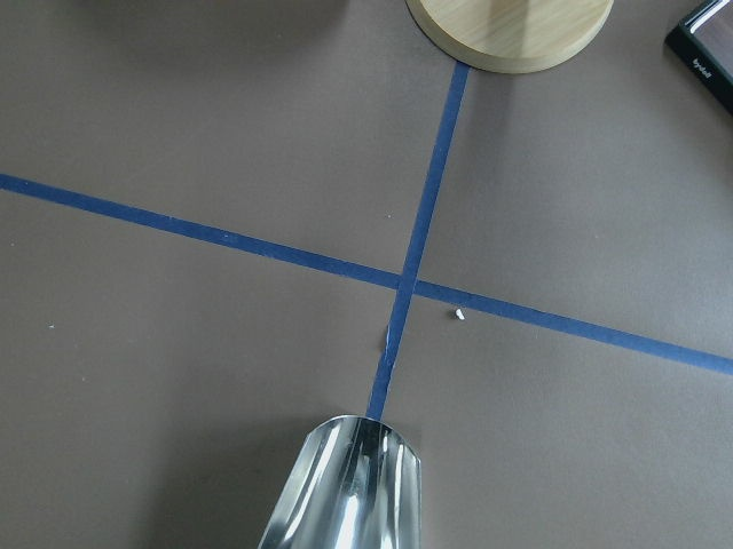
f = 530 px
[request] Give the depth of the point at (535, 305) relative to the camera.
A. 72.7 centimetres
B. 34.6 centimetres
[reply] B.
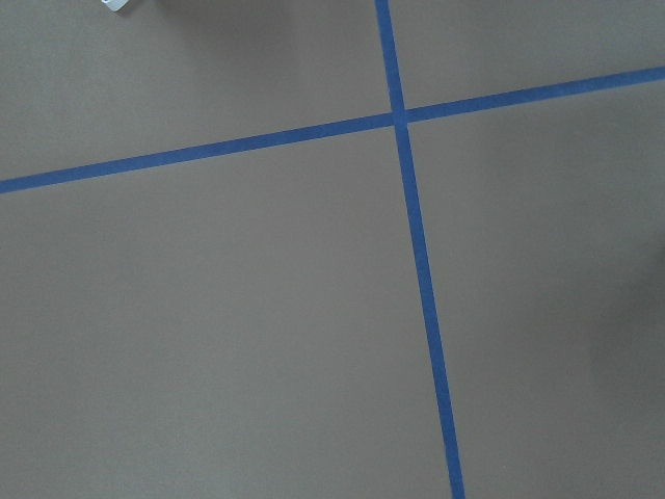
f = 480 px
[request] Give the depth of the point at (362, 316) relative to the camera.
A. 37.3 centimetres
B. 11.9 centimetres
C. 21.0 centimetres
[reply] A.
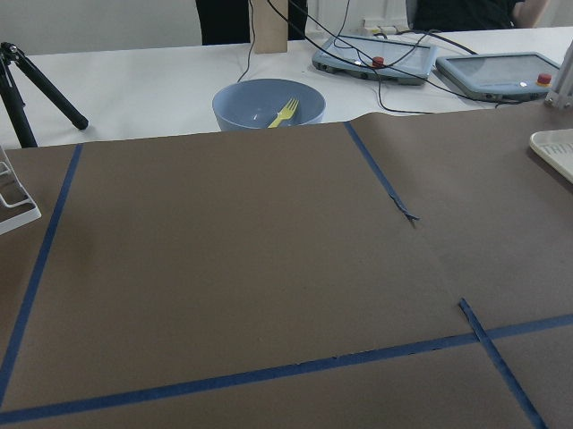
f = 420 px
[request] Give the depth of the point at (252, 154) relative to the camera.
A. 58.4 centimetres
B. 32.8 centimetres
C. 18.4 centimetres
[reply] A.
